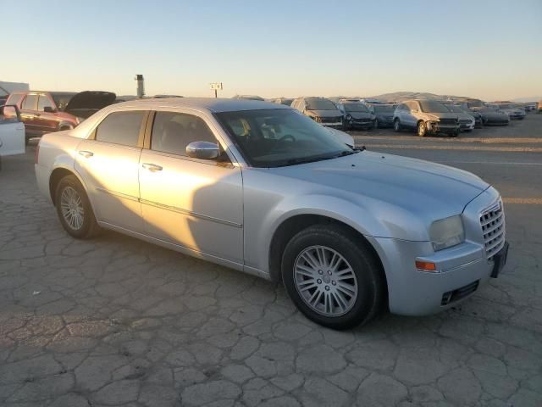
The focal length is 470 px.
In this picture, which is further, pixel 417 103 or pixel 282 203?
pixel 417 103

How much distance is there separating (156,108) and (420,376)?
10.7ft

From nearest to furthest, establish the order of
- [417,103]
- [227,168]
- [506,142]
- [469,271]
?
[469,271] < [227,168] < [506,142] < [417,103]

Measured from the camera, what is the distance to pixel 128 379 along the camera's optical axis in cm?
274

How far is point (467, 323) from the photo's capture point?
3418 millimetres

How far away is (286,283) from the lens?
351 cm

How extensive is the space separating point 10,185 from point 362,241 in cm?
746

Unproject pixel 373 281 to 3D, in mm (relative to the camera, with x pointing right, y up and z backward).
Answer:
(669, -504, -3031)

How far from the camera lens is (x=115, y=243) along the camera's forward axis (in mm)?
5145

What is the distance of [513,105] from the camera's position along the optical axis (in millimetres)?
47000

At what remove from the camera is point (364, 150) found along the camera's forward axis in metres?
4.66

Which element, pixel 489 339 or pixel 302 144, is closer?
pixel 489 339

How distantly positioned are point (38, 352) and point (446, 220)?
9.07 ft

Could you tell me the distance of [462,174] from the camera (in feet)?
12.8

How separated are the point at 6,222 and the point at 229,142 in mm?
3735

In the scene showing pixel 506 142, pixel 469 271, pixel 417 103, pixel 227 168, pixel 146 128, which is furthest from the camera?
pixel 417 103

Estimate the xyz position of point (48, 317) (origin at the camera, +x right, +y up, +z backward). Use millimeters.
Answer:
(-1659, -850, -3480)

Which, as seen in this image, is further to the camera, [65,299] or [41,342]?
[65,299]

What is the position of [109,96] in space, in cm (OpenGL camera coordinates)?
(-459, 305, -1326)

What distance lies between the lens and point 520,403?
2.54 metres

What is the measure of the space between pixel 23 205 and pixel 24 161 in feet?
17.3

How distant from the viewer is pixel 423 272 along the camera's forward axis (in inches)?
114

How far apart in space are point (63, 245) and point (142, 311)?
1.97 m
